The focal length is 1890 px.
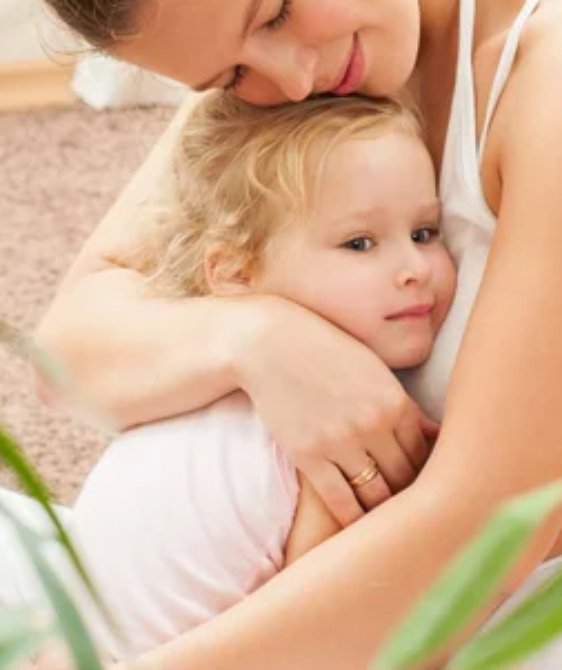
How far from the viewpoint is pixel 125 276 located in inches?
63.3

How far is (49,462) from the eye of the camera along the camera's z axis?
216 cm

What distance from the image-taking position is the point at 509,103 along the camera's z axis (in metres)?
1.30

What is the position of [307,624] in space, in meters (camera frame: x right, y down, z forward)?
(0.02, 0.19, 1.23)

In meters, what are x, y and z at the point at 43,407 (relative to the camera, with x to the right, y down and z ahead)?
(-0.29, 0.09, 2.27)

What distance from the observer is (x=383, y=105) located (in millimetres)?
1425

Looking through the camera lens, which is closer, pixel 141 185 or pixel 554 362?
pixel 554 362

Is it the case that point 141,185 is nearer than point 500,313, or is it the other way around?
point 500,313

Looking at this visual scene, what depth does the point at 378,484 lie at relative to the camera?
52.6 inches

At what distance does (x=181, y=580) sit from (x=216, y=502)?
0.07m

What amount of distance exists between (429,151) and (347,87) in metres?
0.13

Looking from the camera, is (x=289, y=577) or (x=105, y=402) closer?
(x=289, y=577)

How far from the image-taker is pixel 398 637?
1.54ft

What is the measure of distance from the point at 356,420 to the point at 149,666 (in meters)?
0.23

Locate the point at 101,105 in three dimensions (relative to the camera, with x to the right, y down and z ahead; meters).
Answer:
(-0.30, -0.38, 3.13)

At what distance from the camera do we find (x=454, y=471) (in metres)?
1.22

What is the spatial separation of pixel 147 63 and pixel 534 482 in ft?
1.34

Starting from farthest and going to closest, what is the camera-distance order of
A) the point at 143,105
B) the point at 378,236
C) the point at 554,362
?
the point at 143,105
the point at 378,236
the point at 554,362

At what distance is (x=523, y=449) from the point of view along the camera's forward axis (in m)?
1.21

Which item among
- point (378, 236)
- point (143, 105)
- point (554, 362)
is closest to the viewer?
point (554, 362)

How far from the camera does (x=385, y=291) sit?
1399mm

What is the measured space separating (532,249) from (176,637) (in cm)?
36

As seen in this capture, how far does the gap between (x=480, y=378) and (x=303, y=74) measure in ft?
0.85
